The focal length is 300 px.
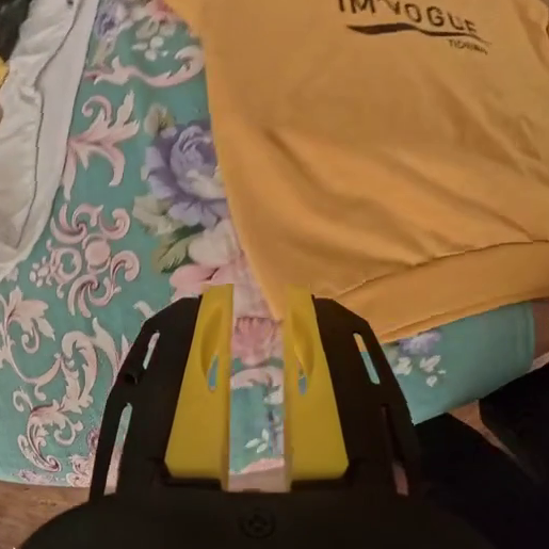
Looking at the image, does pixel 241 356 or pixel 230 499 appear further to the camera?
pixel 241 356

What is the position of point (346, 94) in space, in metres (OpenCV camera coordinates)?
(0.081, -0.201, 0.295)

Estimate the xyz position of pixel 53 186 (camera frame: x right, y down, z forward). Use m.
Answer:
(-0.256, -0.107, 0.284)

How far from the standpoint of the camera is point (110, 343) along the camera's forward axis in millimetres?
301

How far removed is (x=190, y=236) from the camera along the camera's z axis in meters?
0.30

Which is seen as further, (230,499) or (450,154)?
(450,154)

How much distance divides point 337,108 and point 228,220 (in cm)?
17.1

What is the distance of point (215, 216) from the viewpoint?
29.5 cm

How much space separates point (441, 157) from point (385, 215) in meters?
0.10

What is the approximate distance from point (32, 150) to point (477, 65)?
1.931ft

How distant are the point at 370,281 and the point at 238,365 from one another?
0.16 metres

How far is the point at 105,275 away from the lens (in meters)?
0.30

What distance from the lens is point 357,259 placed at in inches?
11.84

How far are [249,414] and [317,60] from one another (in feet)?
1.32

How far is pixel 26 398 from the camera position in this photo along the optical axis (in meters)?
0.30

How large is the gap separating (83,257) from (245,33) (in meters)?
0.31

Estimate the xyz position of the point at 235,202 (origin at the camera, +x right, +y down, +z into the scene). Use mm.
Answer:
(-39, -73, 292)

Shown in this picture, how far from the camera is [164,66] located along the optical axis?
0.28 meters

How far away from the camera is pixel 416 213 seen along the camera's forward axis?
0.982ft

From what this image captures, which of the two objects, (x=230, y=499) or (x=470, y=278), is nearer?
(x=230, y=499)

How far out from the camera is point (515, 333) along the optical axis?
31.3cm
